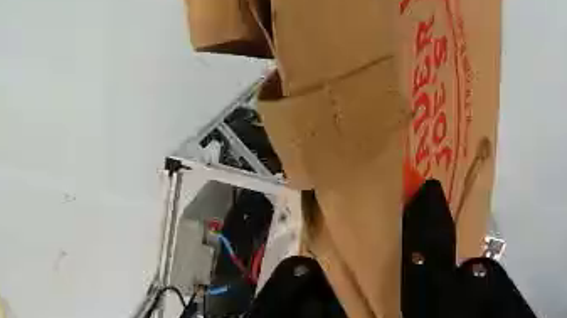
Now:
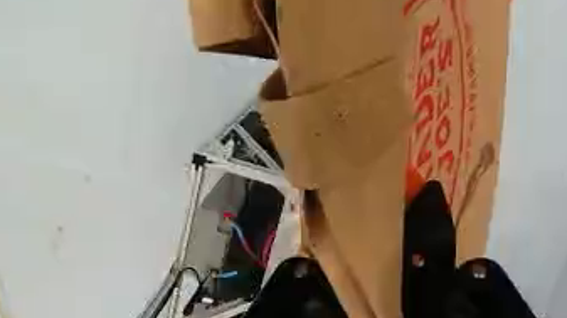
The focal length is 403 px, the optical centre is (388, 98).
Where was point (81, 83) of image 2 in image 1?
[59, 98]
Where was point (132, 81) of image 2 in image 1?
[110, 91]
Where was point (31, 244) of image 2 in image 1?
[34, 270]
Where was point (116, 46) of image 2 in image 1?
[89, 55]
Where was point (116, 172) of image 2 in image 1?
[108, 188]
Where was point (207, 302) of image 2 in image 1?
out of view
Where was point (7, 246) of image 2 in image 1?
[11, 274]
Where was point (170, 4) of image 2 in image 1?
[138, 3]
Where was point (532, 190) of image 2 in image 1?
[554, 168]
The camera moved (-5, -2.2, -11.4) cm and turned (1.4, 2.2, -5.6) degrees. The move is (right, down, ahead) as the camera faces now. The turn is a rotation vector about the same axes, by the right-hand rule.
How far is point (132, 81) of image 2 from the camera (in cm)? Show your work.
Match in image 1: (110, 91)
Lens distortion: small
Corrected for the turn = (110, 91) rotated by (-1.4, -2.2, 5.6) degrees = (88, 72)
Shift in x = 88 - 132 = -44 px
Pixels from centre = 88 - 388 = -300 px
Depth = (focal length · move right - pixels from centre · move ahead) / shift = (403 · (-5) - (-300) · (-11.4)) / (-44) = (-2015 - 3420) / (-44) = -5435 / (-44) = 123.5 cm
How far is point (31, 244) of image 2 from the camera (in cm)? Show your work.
Match in image 1: (34, 270)
Lens distortion: too large to triangulate
Depth by eye ≈ 143.0 cm
